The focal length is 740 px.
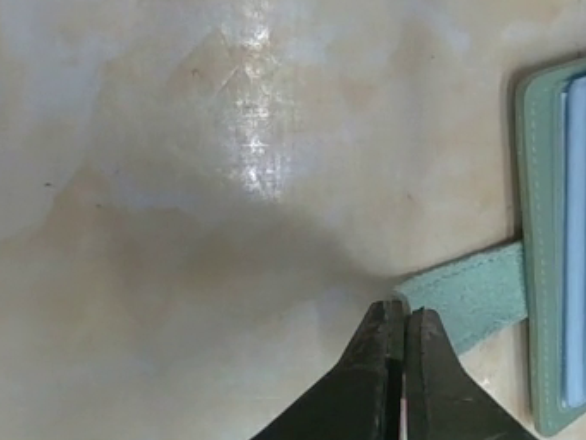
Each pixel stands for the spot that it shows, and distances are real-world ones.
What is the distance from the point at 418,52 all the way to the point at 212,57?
0.043 meters

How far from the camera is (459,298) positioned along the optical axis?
6.82 inches

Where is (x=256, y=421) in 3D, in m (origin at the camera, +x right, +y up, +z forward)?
(-0.007, -0.044, 0.162)

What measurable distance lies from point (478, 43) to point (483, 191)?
1.34 inches

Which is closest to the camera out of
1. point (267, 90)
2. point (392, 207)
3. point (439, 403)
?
point (439, 403)

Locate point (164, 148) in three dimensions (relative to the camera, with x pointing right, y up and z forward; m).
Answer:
(-0.022, 0.012, 0.133)

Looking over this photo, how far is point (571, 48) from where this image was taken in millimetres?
165

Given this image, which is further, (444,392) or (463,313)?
(463,313)

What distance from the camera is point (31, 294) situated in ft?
0.435

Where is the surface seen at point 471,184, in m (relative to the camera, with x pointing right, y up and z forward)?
(0.041, 0.008, 0.165)

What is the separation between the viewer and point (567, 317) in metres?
0.184

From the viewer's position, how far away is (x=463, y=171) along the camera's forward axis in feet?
0.535

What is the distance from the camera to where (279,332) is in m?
0.156

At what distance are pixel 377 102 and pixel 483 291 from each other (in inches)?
2.27

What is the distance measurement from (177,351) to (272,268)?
24 mm

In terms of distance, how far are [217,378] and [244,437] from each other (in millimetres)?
17

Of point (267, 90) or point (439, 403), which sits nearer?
point (439, 403)

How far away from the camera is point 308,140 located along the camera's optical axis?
0.144m

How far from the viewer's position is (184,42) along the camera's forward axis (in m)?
0.129

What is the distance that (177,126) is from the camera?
0.436 ft

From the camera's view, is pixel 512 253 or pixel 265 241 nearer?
pixel 265 241

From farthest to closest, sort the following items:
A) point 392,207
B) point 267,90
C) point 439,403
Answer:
point 392,207 > point 267,90 > point 439,403
